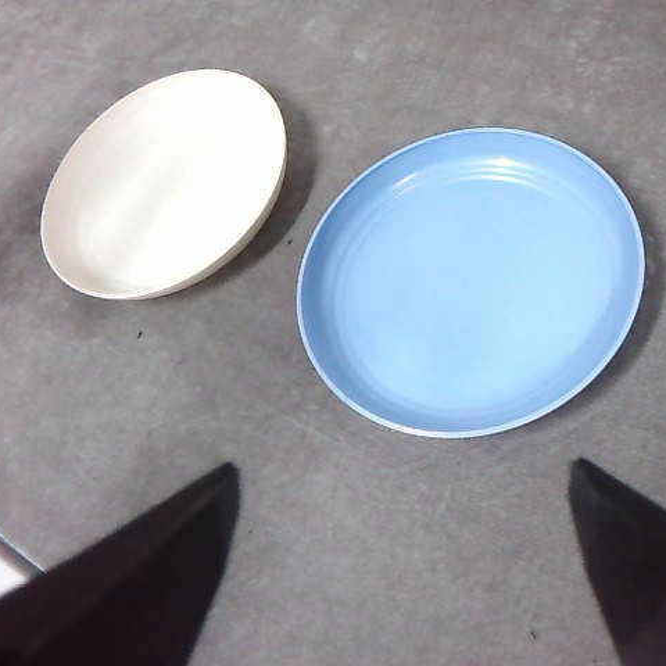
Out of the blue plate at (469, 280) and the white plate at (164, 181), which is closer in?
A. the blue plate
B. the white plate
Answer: A
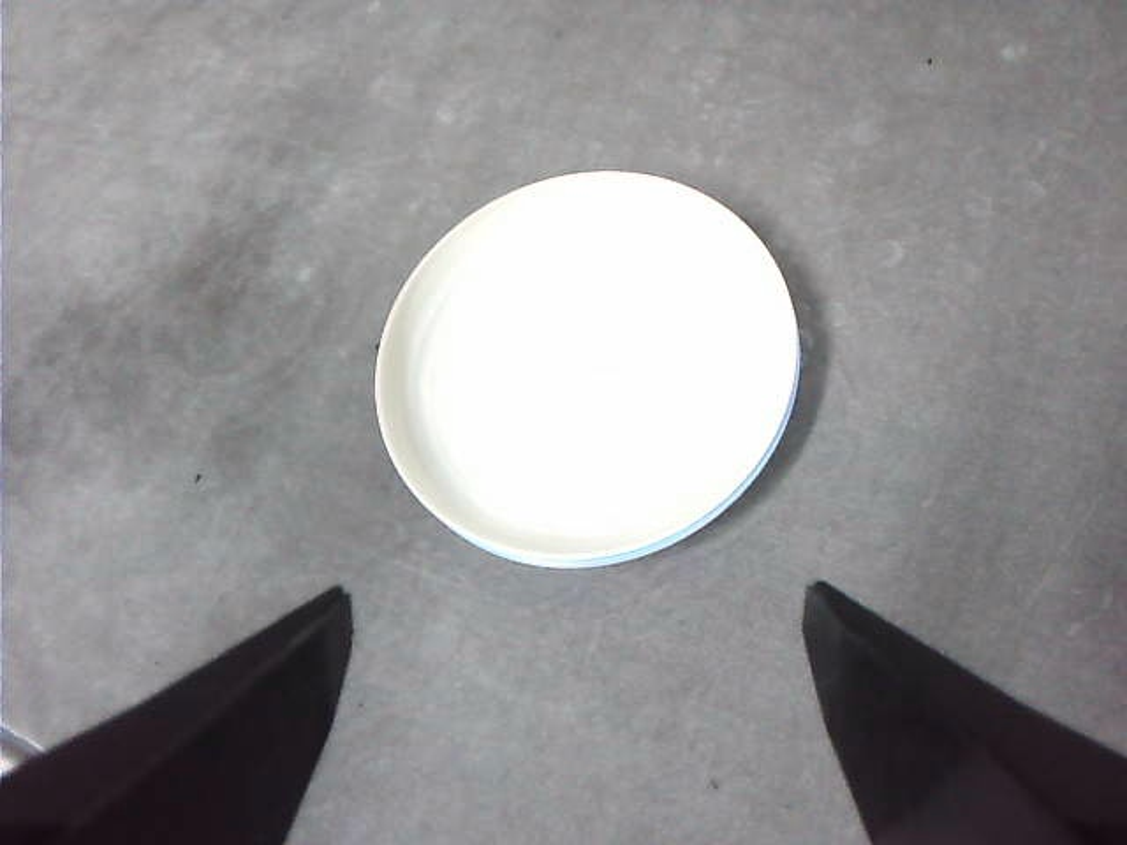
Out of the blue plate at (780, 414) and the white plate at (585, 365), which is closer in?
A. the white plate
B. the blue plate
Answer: B
